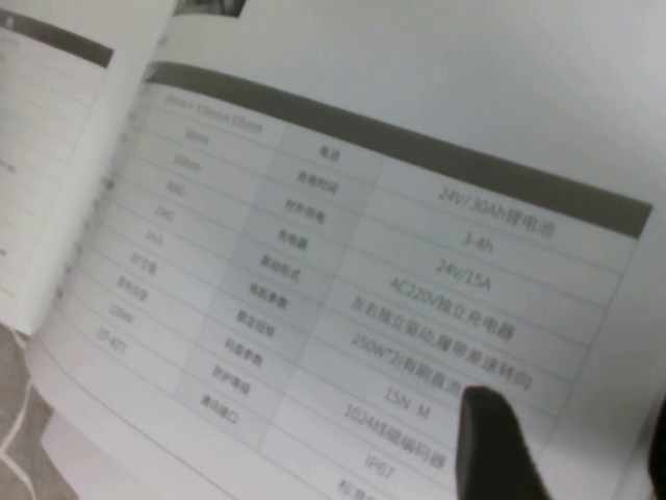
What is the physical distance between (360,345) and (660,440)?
6.5 centimetres

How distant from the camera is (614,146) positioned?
0.132 m

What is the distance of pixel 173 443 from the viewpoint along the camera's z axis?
6.86 inches

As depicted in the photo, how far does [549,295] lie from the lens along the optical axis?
13.4 centimetres

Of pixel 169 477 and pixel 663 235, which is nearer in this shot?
pixel 663 235

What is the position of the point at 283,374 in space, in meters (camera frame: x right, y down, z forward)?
(-0.012, 0.028, 0.161)

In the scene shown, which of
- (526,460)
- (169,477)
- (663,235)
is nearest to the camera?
(526,460)

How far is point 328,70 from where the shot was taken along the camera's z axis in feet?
0.551

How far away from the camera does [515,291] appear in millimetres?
138

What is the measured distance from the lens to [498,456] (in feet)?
0.291

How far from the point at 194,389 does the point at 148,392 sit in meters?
0.017

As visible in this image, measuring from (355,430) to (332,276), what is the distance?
0.124 feet

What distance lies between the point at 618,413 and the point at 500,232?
0.044 m

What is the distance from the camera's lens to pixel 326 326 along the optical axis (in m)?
0.157

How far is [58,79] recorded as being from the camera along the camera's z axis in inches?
9.53

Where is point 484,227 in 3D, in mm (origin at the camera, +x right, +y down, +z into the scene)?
(35, -8, 143)

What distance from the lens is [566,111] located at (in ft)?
0.452

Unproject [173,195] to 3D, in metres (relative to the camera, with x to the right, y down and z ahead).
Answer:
(-0.047, -0.020, 0.188)

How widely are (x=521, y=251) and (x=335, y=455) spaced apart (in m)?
0.065

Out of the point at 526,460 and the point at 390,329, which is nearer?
the point at 526,460

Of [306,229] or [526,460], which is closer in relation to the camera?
[526,460]

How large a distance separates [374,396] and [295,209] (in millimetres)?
53

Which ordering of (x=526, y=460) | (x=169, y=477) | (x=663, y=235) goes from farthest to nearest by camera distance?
(x=169, y=477) > (x=663, y=235) > (x=526, y=460)
